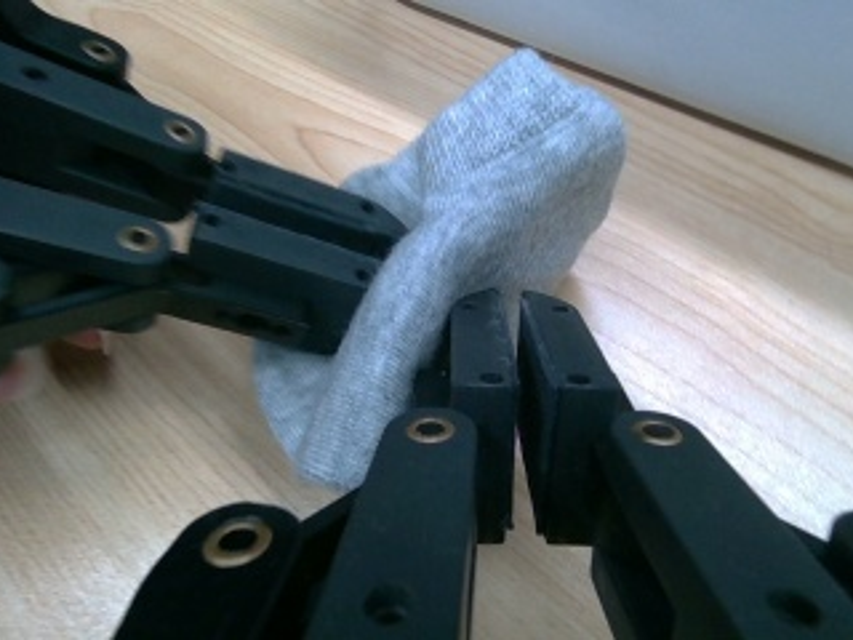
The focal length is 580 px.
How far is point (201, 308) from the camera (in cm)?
9.9
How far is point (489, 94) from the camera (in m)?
0.09
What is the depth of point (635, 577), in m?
0.06
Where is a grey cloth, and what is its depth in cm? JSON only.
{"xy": [497, 185], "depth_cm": 8.9}
